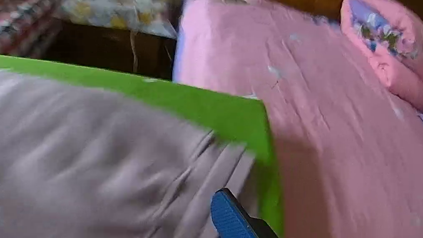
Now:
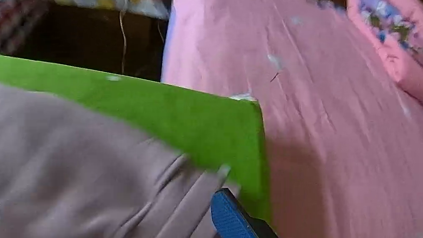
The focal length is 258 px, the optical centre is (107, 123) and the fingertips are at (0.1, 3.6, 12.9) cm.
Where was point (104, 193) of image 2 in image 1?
[153, 162]
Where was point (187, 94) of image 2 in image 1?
[208, 94]
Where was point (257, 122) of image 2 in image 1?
[264, 116]
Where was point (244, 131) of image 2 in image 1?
[253, 121]
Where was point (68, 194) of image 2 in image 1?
[120, 166]
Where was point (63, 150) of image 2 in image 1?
[117, 132]
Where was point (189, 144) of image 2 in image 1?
[215, 126]
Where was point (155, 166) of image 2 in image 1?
[192, 140]
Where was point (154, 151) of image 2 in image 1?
[190, 130]
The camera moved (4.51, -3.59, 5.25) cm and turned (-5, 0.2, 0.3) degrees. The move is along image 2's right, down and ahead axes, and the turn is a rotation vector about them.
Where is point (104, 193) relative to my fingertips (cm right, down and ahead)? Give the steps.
In image 1: (153, 162)
Lens distortion: small
Corrected for the turn = (153, 162) rotated by (5, -0.2, -0.3) degrees = (152, 139)
Parallax in y = 139 − 193 = -54 px
Pixels from centre = 139 − 123 = 16 px
Depth = (focal length × move down − pixels from centre × move ahead) ÷ parallax = (258 × (-3.59) − 16 × 5.25) ÷ (-54) = (-926.22 − 84) ÷ (-54) = -1010.22 ÷ (-54) = 18.7 cm
Right of the camera = (x − centre x) × depth ÷ focal length = (104 − 107) × 18.7 ÷ 258 = -0.2 cm
Down from the camera = (y − centre y) × depth ÷ focal length = (193 − 123) × 18.7 ÷ 258 = 5.1 cm
From the fingertips = (right, down, depth) − fingertips = (-0.2, 5.1, 18.7) − (0.1, 3.6, 12.9) = (-0.3, 1.5, 5.8) cm
If I closed now, would that point be between the fingertips? no
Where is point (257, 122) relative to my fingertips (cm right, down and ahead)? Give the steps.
In image 1: (264, 116)
Lens distortion: too large to triangulate
Estimated depth ≈ 22.6 cm
Right of the camera ≈ 15.1 cm
Down from the camera ≈ -0.1 cm
From the fingertips = (right, down, depth) − fingertips = (15.1, -0.1, 22.6) − (0.1, 3.6, 12.9) = (15.0, -3.7, 9.7) cm
If I closed now, would that point be between the fingertips? no
